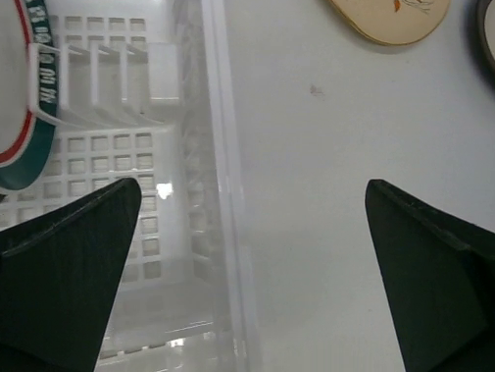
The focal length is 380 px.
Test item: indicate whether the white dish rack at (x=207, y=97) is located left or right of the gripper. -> left
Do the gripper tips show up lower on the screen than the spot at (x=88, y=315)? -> no
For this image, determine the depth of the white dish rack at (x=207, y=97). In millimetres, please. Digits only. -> 254
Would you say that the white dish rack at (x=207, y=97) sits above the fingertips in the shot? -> yes
